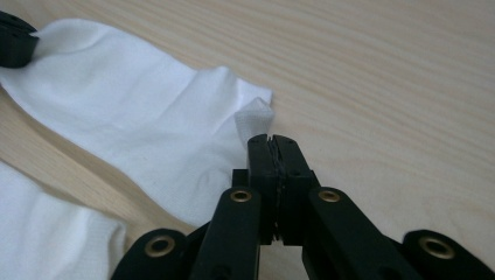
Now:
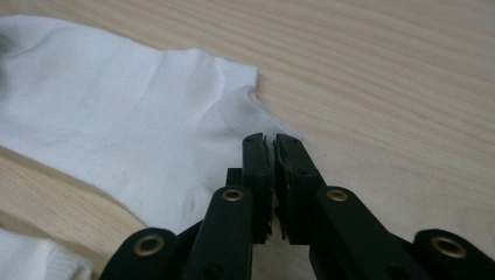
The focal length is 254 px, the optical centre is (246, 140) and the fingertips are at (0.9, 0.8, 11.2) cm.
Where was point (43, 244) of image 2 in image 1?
[82, 210]
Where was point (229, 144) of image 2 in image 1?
[240, 145]
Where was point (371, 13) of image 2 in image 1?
[362, 35]
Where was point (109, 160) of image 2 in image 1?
[133, 146]
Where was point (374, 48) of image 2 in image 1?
[363, 64]
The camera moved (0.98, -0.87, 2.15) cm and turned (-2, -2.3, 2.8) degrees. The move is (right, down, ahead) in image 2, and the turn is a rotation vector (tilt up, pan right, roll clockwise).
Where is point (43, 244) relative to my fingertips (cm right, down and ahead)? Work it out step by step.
Same point in image 1: (82, 210)
Lens distortion: small
With the camera's turn undone = (82, 210) rotated by (2, 2.3, -2.8) degrees = (101, 206)
Parallax in x = 101 - 43 = 58 px
Pixels from centre = 101 - 246 = -145 px
Depth = (focal length × move right - pixels from centre × move ahead) / parallax = (254 × 0.98 - (-145) × 2.15) / 58 = (248.92 - (-311.75)) / 58 = 560.67 / 58 = 9.7 cm
Right of the camera = (x - centre x) × depth / focal length = (43 - 246) × 9.7 / 254 = -7.8 cm
Down from the camera = (y - centre y) × depth / focal length = (244 - 140) × 9.7 / 254 = 4.0 cm
Offset = (right, down, depth) - fingertips = (-7.8, 4.0, 9.7) - (0.9, 0.8, 11.2) = (-8.7, 3.2, -1.5) cm
Is that point where the fingertips would close? no
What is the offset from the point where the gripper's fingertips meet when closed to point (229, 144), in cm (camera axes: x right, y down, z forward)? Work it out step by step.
Same point in image 1: (240, 145)
Lens distortion: small
With the camera's turn undone = (240, 145) rotated by (2, 2.3, -2.8) degrees = (250, 136)
Parallax in x = 250 - 229 = 21 px
Pixels from centre = 250 - 246 = 4 px
Depth = (focal length × move right - pixels from centre × move ahead) / parallax = (254 × 0.98 - 4 × 2.15) / 21 = (248.92 - 8.6) / 21 = 240.32 / 21 = 11.4 cm
Right of the camera = (x - centre x) × depth / focal length = (229 - 246) × 11.4 / 254 = -0.8 cm
Down from the camera = (y - centre y) × depth / focal length = (144 - 140) × 11.4 / 254 = 0.2 cm
Offset = (right, down, depth) - fingertips = (-0.8, 0.2, 11.4) - (0.9, 0.8, 11.2) = (-1.7, -0.6, 0.2) cm
Is that point where the fingertips would close? yes
